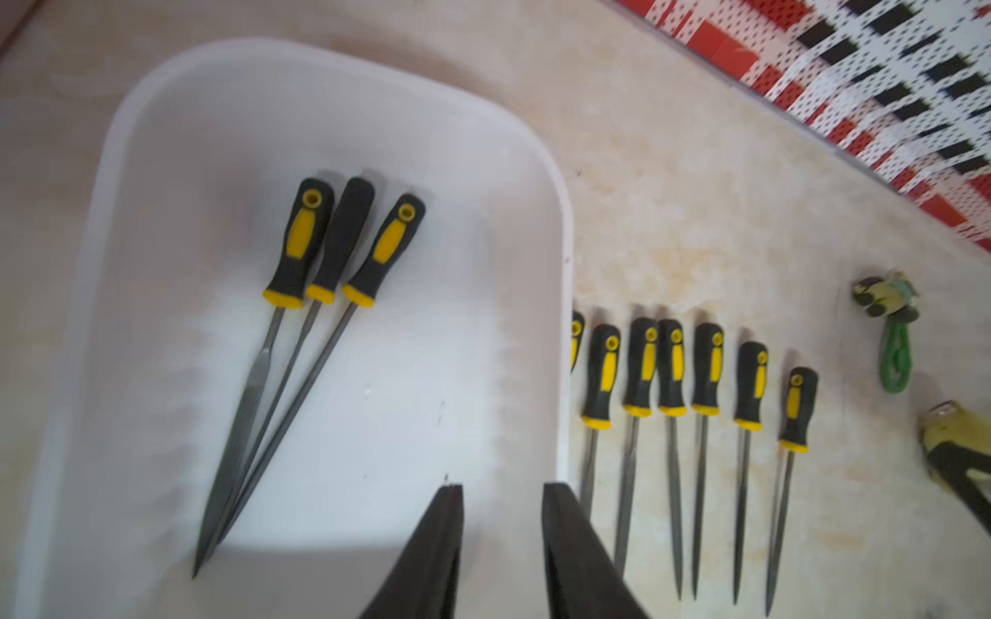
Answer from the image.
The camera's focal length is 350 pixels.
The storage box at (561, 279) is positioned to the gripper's right.
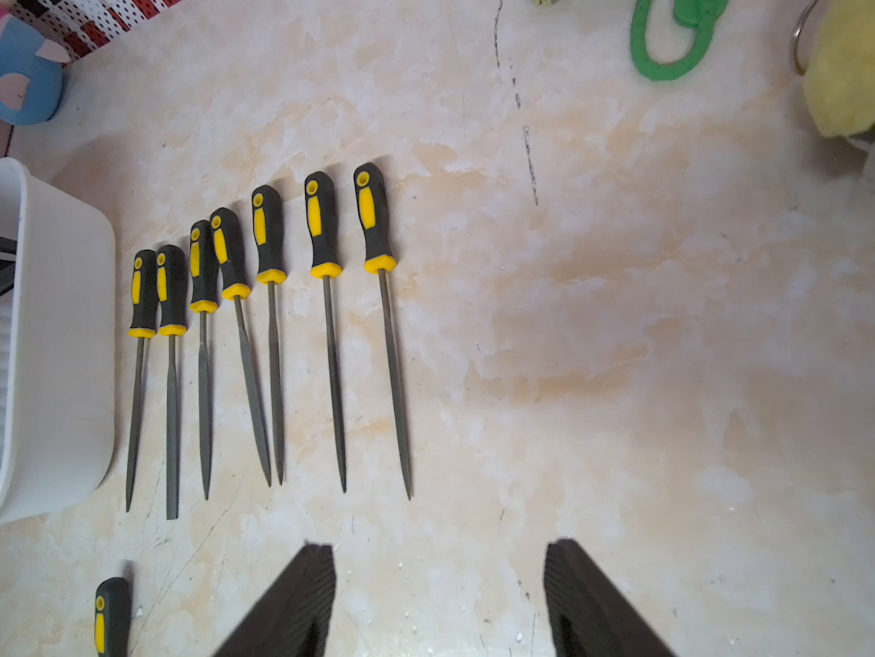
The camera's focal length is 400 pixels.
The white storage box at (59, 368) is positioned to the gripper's left.
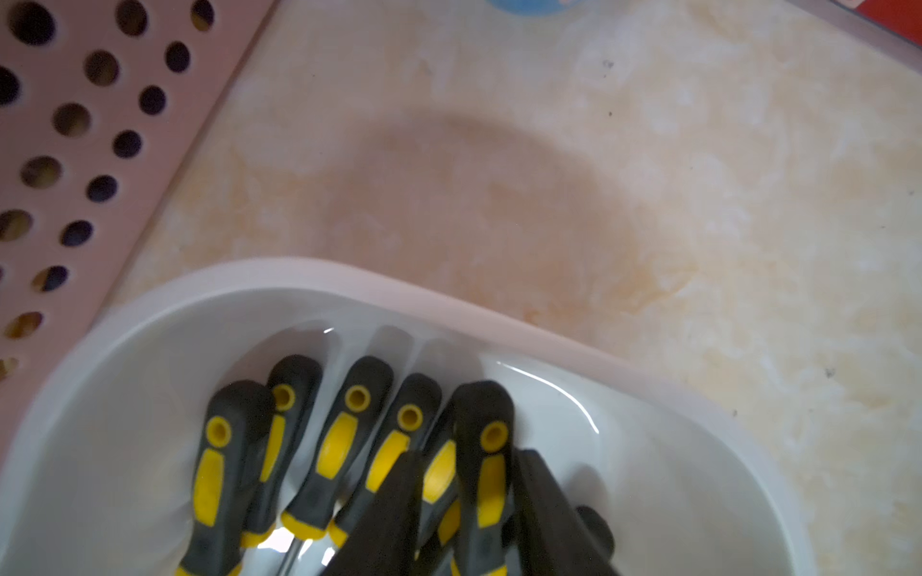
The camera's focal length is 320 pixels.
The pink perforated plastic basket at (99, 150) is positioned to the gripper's left.
